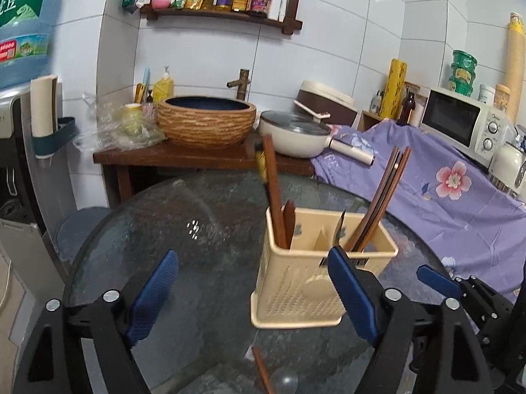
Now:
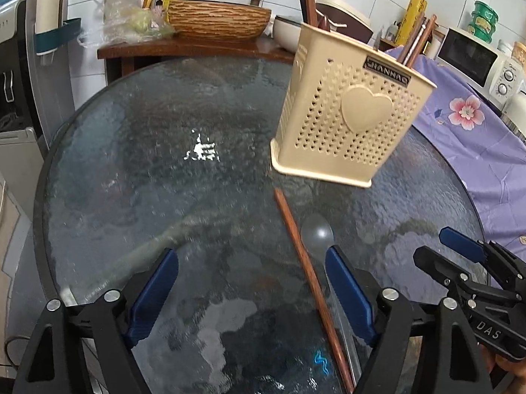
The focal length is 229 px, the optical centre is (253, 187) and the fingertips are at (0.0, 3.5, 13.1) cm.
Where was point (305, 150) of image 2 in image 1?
[276, 314]
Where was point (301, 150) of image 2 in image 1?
[272, 315]
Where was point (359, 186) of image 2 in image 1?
[329, 325]
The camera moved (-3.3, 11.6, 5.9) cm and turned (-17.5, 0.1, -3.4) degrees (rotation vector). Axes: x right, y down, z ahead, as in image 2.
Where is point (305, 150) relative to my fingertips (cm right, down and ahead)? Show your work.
Match in image 1: (276, 314)
Lens distortion: too large to triangulate
Depth ≈ 23.4 cm
Right of the camera = (x − centre x) × depth / focal length = (305 − 253) × 23.4 / 229 = 5.3 cm
Down from the camera = (y − centre y) × depth / focal length = (150 − 187) × 23.4 / 229 = -3.8 cm
From the fingertips = (right, down, depth) − fingertips = (5.3, -3.8, 23.4) − (0.0, 3.5, 13.1) = (5.3, -7.3, 10.3) cm
Would the fingertips close on that exact spot? no
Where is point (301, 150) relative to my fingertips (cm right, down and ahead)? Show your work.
Match in image 1: (272, 315)
Lens distortion: too large to triangulate
Depth ≈ 23.4 cm
Right of the camera ≈ 5.0 cm
Down from the camera ≈ -3.9 cm
From the fingertips = (right, down, depth) − fingertips = (5.0, -3.9, 23.4) − (0.0, 3.5, 13.1) = (5.0, -7.4, 10.3) cm
Would the fingertips close on that exact spot? no
